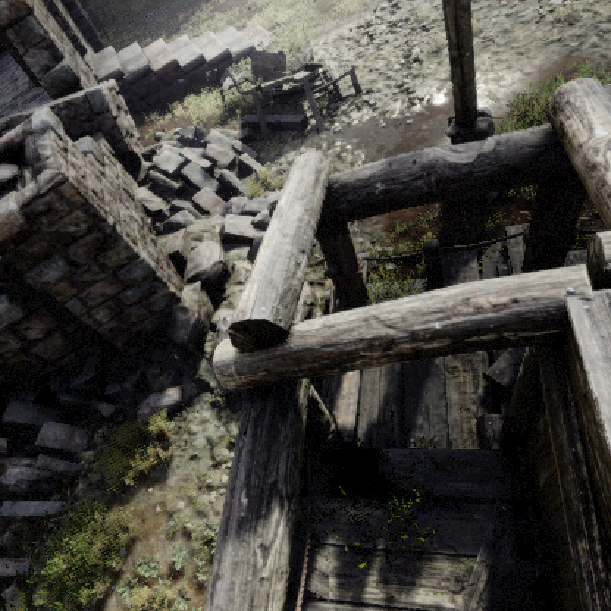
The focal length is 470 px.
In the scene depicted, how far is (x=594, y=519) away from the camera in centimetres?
222

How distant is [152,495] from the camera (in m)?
6.11

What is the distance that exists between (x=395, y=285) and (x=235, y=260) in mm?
2848

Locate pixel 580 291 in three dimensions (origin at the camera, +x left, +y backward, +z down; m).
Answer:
(-1.35, -2.46, -0.06)

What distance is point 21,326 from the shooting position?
6.50 metres

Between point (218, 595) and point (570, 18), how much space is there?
11.6m

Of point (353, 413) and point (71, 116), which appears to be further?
point (71, 116)

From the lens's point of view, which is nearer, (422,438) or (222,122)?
(422,438)

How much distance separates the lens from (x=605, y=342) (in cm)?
227

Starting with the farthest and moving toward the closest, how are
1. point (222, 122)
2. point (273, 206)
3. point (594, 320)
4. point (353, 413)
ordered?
point (222, 122) > point (353, 413) > point (273, 206) > point (594, 320)

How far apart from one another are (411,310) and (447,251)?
4.81 meters

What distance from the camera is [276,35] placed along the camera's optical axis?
48.3ft

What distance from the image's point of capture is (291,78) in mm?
10507

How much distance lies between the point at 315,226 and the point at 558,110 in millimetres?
2125

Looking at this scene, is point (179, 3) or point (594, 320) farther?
point (179, 3)

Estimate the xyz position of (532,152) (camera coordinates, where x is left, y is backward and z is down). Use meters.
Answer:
(-1.98, -4.41, -1.34)

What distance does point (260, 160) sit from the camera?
1076cm

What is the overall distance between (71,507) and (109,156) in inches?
260

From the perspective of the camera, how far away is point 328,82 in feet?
35.1

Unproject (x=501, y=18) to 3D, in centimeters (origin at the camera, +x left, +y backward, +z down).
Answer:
(-409, -1070, -604)

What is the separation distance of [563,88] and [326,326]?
113 inches

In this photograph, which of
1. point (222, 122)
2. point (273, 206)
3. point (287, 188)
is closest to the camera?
point (287, 188)

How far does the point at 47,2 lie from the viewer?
1312cm
